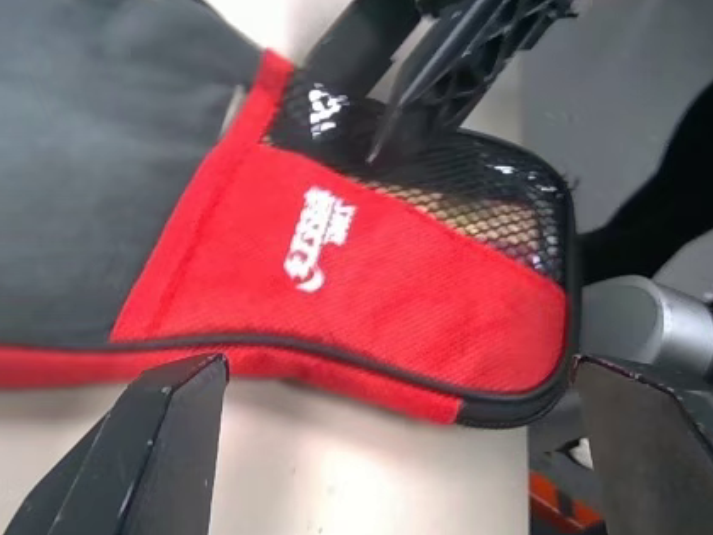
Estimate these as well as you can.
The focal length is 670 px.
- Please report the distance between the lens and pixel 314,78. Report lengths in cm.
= 24
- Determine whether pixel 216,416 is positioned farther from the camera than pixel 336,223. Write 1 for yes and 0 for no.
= 0
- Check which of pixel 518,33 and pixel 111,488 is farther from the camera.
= pixel 518,33
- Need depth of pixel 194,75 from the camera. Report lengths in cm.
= 24
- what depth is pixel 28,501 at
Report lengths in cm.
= 6
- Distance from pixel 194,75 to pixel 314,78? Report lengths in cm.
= 4
